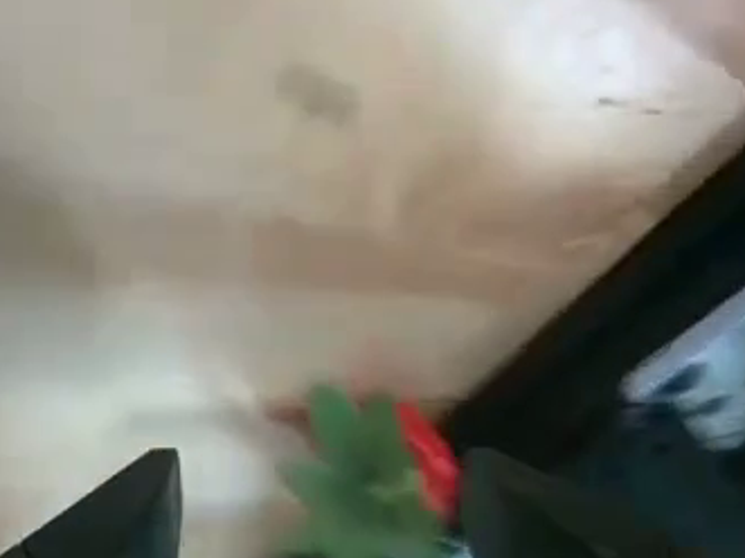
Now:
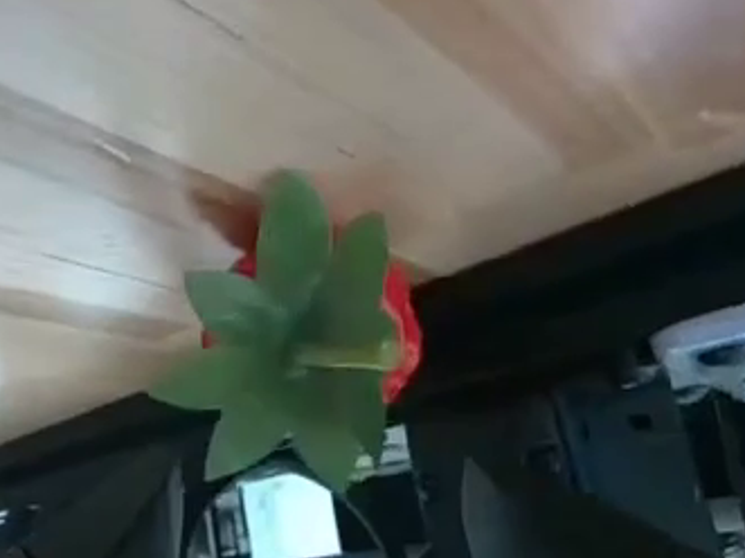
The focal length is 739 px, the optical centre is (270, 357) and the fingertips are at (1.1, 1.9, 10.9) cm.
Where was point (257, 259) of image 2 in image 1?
[317, 442]
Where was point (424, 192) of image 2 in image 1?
[412, 351]
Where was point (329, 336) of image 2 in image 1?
[380, 475]
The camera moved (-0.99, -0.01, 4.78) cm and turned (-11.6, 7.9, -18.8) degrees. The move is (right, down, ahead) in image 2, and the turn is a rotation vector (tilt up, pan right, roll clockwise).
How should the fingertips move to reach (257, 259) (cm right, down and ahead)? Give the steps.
Match in image 1: (317, 442)
Lens distortion: small
With the camera's turn undone = (317, 442) rotated by (11.6, -7.9, 18.8) degrees = (211, 288)
Disparity in x = 211 − 257 = -46 px
Pixels from centre = 211 − 270 = -59 px
Depth = (focal length × move right − pixels from centre × move ahead) ÷ disparity = (739 × (-0.99) − (-59) × 4.78) ÷ (-46) = (-731.61 − (-282.02)) ÷ (-46) = -449.59 ÷ (-46) = 9.8 cm
Right of the camera = (x − centre x) × depth ÷ focal length = (257 − 270) × 9.8 ÷ 739 = -0.2 cm
Down from the camera = (y − centre y) × depth ÷ focal length = (259 − 357) × 9.8 ÷ 739 = -1.3 cm
From the fingertips = (right, down, depth) − fingertips = (-0.2, -1.3, 9.8) − (1.1, 1.9, 10.9) = (-1.3, -3.2, -1.1) cm
If I closed now, would that point be between the fingertips? no
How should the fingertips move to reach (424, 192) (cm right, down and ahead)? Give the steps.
Match in image 1: (412, 351)
Lens distortion: small
With the camera's turn undone = (412, 351) rotated by (11.6, -7.9, 18.8) degrees = (330, 233)
Disparity in x = 330 − 424 = -94 px
Pixels from centre = 330 − 270 = 60 px
Depth = (focal length × move right − pixels from centre × move ahead) ÷ disparity = (739 × (-0.99) − 60 × 4.78) ÷ (-94) = (-731.61 − 286.8) ÷ (-94) = -1018.41 ÷ (-94) = 10.8 cm
Right of the camera = (x − centre x) × depth ÷ focal length = (424 − 270) × 10.8 ÷ 739 = 2.3 cm
Down from the camera = (y − centre y) × depth ÷ focal length = (192 − 357) × 10.8 ÷ 739 = -2.4 cm
From the fingertips = (right, down, depth) − fingertips = (2.3, -2.4, 10.8) − (1.1, 1.9, 10.9) = (1.2, -4.3, -0.1) cm
If I closed now, would that point be between the fingertips? no
